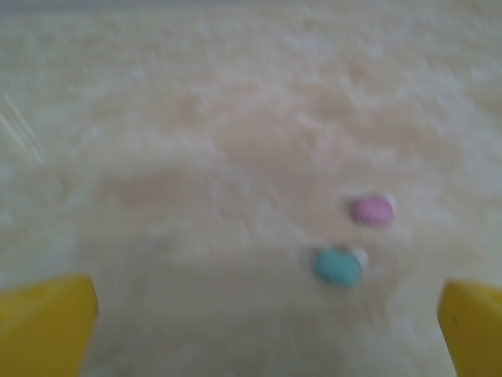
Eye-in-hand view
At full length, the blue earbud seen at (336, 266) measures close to 1.0 inches.
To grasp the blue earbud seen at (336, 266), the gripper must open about 0.6 inches.
